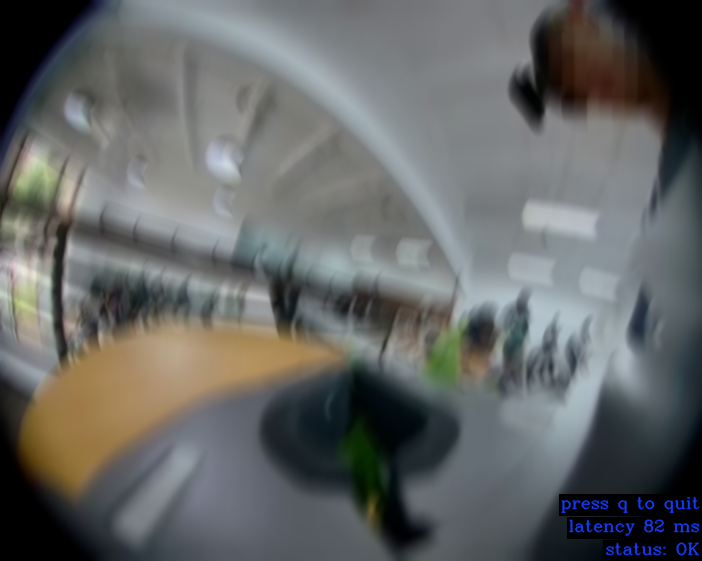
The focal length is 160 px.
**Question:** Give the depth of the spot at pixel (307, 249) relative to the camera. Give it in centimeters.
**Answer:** approx. 722 cm

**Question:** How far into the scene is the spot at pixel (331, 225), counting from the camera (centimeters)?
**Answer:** approx. 688 cm

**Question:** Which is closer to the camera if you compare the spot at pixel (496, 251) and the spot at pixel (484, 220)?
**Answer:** the spot at pixel (484, 220)

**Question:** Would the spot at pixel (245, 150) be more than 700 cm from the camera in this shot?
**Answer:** no

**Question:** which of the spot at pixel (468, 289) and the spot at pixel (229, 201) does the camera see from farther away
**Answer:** the spot at pixel (468, 289)

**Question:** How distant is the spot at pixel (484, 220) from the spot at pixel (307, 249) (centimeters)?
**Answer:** approx. 655 cm

